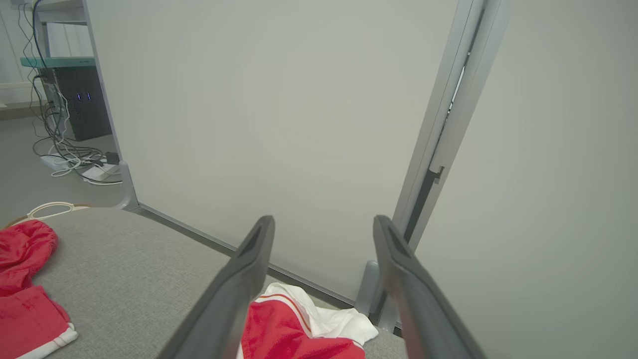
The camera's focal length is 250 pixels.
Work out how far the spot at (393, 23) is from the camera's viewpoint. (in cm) 38.4 centimetres, roughly.
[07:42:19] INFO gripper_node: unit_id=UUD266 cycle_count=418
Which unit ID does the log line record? The unit ID is UUD266.
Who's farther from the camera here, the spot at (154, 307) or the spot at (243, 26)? The spot at (243, 26), by depth.
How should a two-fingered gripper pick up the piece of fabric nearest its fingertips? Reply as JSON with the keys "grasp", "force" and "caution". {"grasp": "pinch a raised fold of the fabric between the two fingers", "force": "gentle but firm enough to stop it slipping", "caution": "avoid bumping the upright panels beside it"}
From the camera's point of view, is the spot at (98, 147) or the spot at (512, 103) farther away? The spot at (98, 147) is the more distant one.
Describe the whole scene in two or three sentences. Two gripper fingers point toward a grey surface bordered by plain, pale upright panels. Red and white fabric lies between the fingertips, and more red fabric with white trim sits at the left edge. In the background at the upper left, a dark box stands among a tangle of black and white cables.
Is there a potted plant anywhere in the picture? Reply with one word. No
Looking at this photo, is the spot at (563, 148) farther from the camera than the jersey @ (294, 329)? yep
